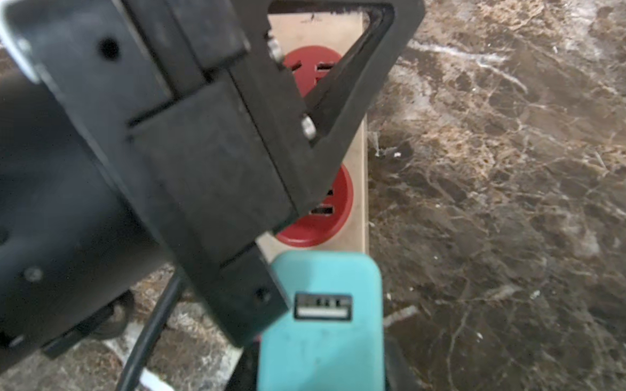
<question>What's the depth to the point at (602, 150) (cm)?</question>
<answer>About 14.8 cm</answer>
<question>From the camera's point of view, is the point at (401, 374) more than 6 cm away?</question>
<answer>Yep</answer>
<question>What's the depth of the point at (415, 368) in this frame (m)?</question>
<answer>About 0.143 m</answer>
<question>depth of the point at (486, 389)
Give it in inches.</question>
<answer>About 5.4 in</answer>
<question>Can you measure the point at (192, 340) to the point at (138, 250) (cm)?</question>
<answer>About 9.4 cm</answer>
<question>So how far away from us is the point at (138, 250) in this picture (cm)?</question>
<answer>About 8.0 cm</answer>
